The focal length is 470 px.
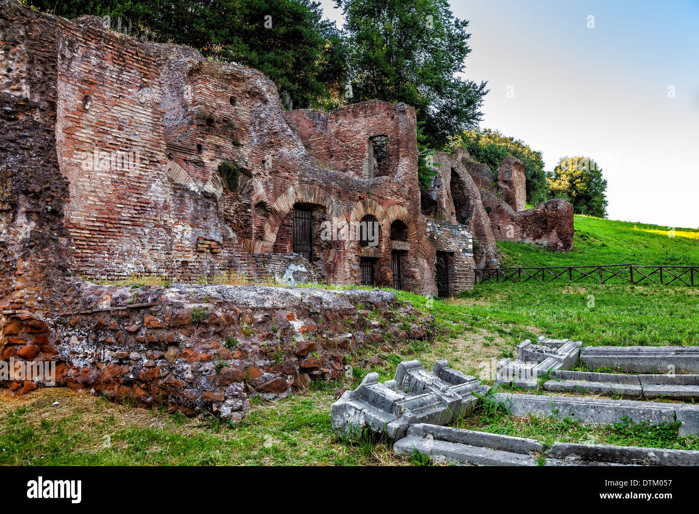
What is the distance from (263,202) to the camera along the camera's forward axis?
40.3ft

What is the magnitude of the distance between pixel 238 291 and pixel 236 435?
6.65 feet

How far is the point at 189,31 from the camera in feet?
66.4

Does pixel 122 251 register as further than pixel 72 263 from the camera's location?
Yes

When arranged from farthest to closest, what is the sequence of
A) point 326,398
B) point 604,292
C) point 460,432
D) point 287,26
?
point 287,26 > point 604,292 > point 326,398 > point 460,432

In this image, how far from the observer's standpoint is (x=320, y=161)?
1908 centimetres

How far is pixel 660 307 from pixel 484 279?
31.4 feet

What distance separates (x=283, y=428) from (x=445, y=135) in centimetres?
2725

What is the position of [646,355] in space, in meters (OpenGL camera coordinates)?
(3.83, -1.27, -6.01)

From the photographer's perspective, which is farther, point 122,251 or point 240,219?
point 240,219

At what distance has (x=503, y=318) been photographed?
1213cm

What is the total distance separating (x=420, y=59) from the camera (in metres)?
28.2

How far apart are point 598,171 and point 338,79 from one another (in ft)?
104

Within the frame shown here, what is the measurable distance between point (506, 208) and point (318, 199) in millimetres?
18432

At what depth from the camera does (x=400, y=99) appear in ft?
87.7

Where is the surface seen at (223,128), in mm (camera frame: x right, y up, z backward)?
(-3176, 3257, -11789)

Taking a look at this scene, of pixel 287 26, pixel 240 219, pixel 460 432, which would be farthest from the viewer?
pixel 287 26

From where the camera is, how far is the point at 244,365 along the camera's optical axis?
5562mm

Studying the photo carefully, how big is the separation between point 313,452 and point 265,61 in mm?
20772

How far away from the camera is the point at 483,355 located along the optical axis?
8.77m

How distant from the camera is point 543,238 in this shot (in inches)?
1056

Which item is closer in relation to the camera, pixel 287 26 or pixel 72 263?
pixel 72 263

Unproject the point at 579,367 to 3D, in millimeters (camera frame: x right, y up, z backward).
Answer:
(3192, -1535, -6473)
